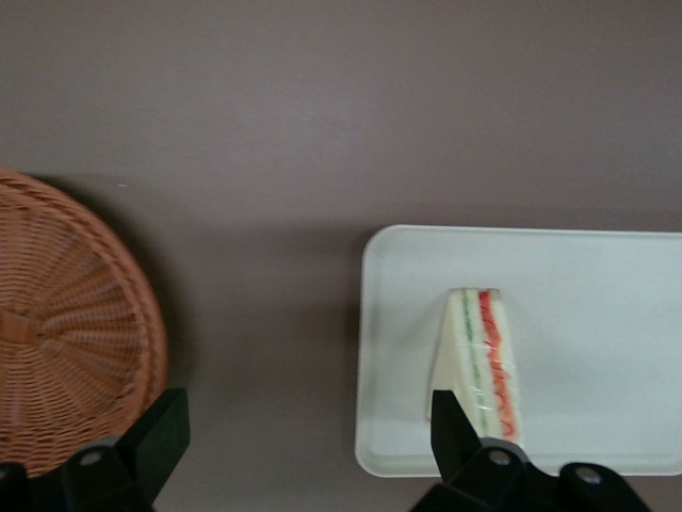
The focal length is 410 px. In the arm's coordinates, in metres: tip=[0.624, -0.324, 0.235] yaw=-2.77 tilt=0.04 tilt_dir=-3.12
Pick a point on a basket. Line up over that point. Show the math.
Basket: pixel (64, 341)
Spot straight below the gripper: (320, 273)
Gap right in the image ≈ -0.238 m
Gap up in the image ≈ -0.058 m
Image right, in the arm's axes = (cos(yaw), sin(yaw)) = (cos(-2.77), sin(-2.77)) = (-0.932, -0.363)
Image up, in the arm's axes = (-sin(yaw), cos(yaw)) = (0.363, -0.932)
Move = gap right × image right + gap up × image up = -0.238 × (-0.932, -0.363) + (-0.058) × (0.363, -0.932) = (0.201, 0.140) m
Target = tip + move = (0.624, -0.324) + (0.201, 0.140) = (0.825, -0.184) m
Distance to move = √(0.201² + 0.140²) = 0.245 m
Lined up before moving (within 0.02 m)? 0.245 ≥ 0.02, so no
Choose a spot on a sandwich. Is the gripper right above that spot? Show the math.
Sandwich: pixel (480, 363)
Spot straight below the gripper: (320, 273)
Gap right in the image ≈ 0.131 m
Gap up in the image ≈ -0.063 m
Image right, in the arm's axes = (cos(yaw), sin(yaw)) = (cos(-2.77), sin(-2.77)) = (-0.932, -0.363)
Image up, in the arm's axes = (-sin(yaw), cos(yaw)) = (0.363, -0.932)
Move = gap right × image right + gap up × image up = 0.131 × (-0.932, -0.363) + (-0.063) × (0.363, -0.932) = (-0.145, 0.011) m
Target = tip + move = (0.624, -0.324) + (-0.145, 0.011) = (0.479, -0.313) m
Distance to move = √((-0.145)² + 0.011²) = 0.145 m
Lined up (within 0.02 m)? 0.145 ≥ 0.02, so no
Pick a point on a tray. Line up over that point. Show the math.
Tray: pixel (597, 299)
Spot straight below the gripper: (320, 273)
Gap right in the image ≈ 0.269 m
Gap up in the image ≈ -0.030 m
Image right, in the arm's axes = (cos(yaw), sin(yaw)) = (cos(-2.77), sin(-2.77)) = (-0.932, -0.363)
Image up, in the arm's axes = (-sin(yaw), cos(yaw)) = (0.363, -0.932)
Move = gap right × image right + gap up × image up = 0.269 × (-0.932, -0.363) + (-0.030) × (0.363, -0.932) = (-0.262, -0.070) m
Target = tip + move = (0.624, -0.324) + (-0.262, -0.070) = (0.362, -0.394) m
Distance to move = √((-0.262)² + (-0.070)²) = 0.271 m
Lined up before moving (within 0.02 m)? 0.271 ≥ 0.02, so no
